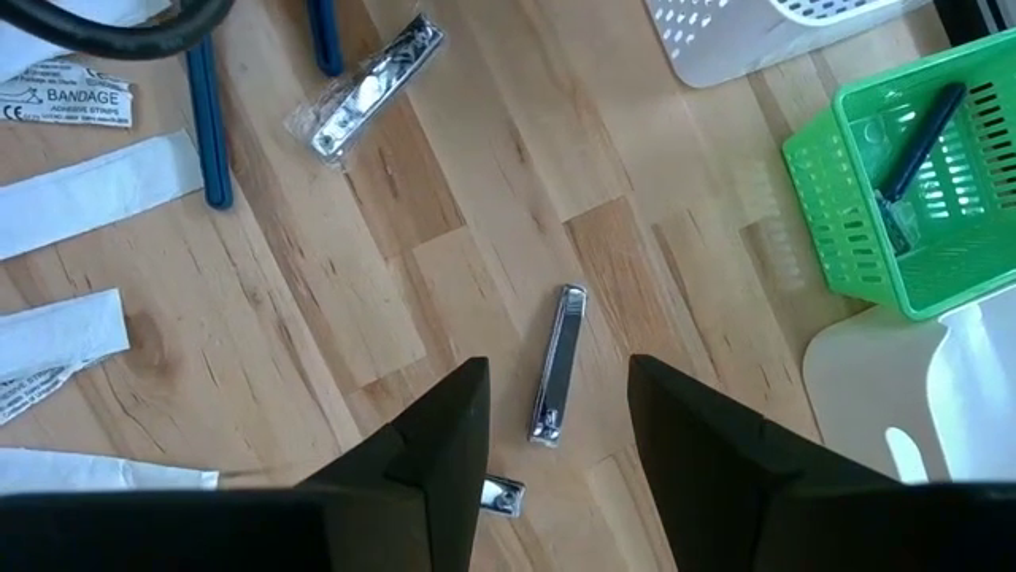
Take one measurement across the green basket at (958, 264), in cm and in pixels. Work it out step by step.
Real size ≈ 11.2 cm
Opposite edges: (892, 71), (970, 300)
Size in pixels = √((970 − 892)² + (300 − 71)²) = 242 px
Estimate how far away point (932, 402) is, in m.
0.21
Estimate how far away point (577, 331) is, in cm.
25.4
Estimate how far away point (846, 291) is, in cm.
27.4
